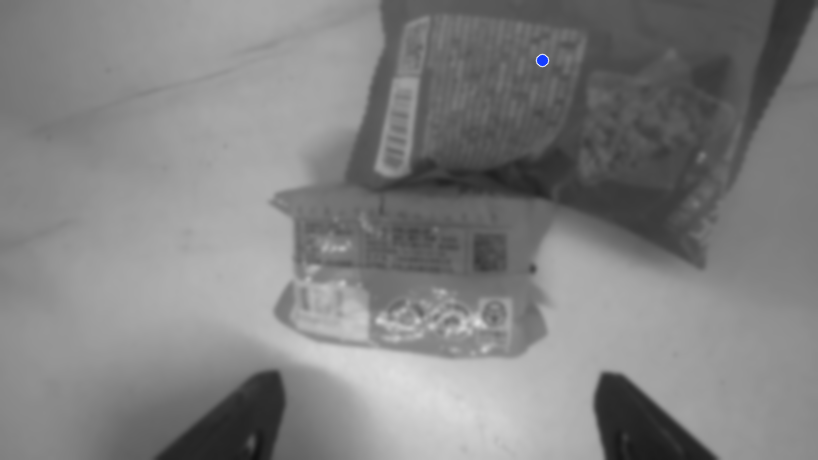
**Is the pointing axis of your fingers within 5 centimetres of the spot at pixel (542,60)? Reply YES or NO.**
NO

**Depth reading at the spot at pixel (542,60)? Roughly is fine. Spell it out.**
Nine centimetres

